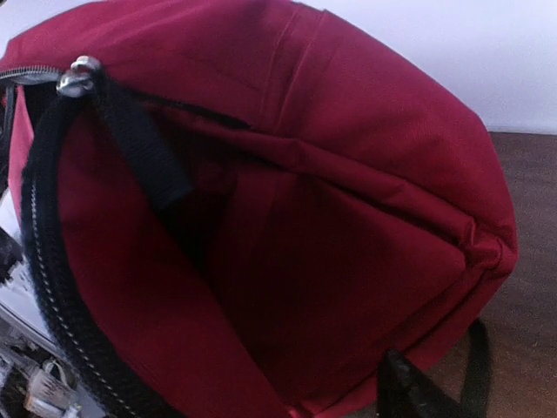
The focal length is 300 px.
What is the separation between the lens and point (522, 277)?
22.5 cm

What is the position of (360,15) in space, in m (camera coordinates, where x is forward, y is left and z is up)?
(0.427, -0.136, 0.334)

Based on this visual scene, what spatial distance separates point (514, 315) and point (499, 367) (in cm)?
5.3

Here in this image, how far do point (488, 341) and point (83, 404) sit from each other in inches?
36.85

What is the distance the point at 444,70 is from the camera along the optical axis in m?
0.400

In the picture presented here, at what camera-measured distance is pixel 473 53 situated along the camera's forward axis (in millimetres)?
334

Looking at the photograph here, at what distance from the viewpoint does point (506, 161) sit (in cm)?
32.8

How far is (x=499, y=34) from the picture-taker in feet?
0.916

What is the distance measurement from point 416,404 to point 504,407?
0.217 metres

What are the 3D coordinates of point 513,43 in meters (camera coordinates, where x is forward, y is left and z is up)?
(0.272, -0.313, 0.223)

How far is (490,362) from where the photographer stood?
0.197 metres

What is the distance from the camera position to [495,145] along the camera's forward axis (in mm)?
358

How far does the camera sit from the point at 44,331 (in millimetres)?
625

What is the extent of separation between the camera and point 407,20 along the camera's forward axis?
0.373 meters

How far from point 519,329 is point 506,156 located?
25.0 cm

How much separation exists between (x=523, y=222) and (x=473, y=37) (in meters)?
0.267

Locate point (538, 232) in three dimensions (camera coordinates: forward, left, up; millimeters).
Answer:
(239, -281, -27)
